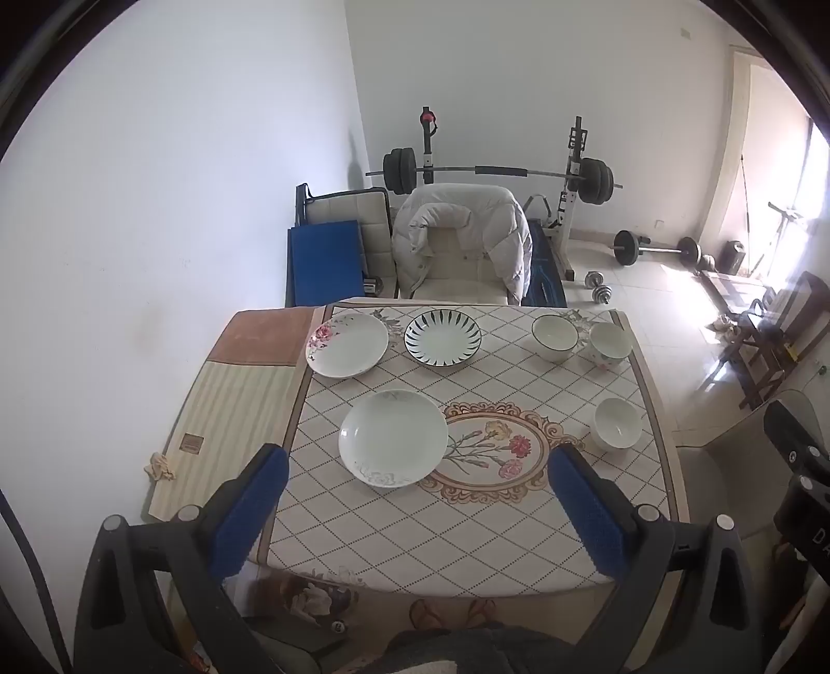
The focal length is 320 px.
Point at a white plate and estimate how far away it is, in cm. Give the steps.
Position in the image: (393, 436)
Opposite edges: (338, 438), (447, 438)
Apparent span = 447 - 338 = 109 px
Real span ≈ 21.5 cm
Distance = focal length × real span / apparent span = 320 × 21.5 / 109 = 63.1 cm
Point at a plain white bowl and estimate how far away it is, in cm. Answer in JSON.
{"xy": [618, 424], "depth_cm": 56.9}
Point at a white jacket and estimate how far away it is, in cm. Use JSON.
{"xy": [488, 221], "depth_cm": 116.8}
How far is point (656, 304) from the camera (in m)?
1.808
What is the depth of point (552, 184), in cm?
197.3
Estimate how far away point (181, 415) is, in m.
0.678
